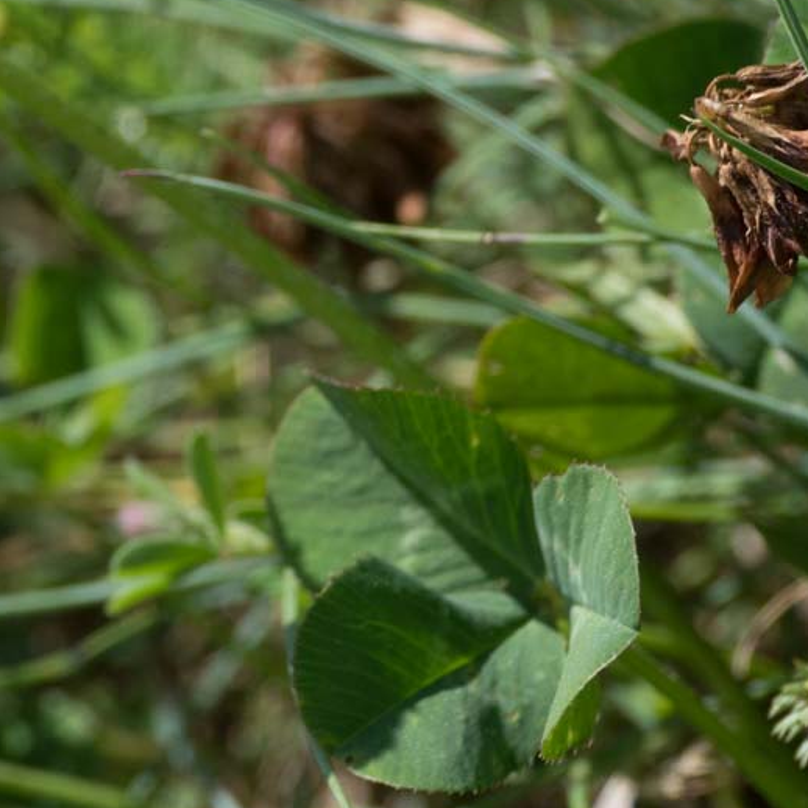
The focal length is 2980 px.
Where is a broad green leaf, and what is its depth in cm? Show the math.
Pixel: (443, 588)
Edges: (342, 387), (526, 765)
Size in pixels = √((526 − 342)² + (765 − 387)²) = 420 px
Real size ≈ 2.4 cm
Depth = focal length × real size ÷ size in pixels = 2980 × 2.4 ÷ 420 = 17.0 cm
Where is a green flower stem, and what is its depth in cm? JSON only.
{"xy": [5, 83], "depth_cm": 17.0}
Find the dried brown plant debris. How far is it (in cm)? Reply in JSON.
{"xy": [793, 142], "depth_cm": 15.6}
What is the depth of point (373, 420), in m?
0.173
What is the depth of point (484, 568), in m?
0.173
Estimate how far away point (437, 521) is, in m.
0.174
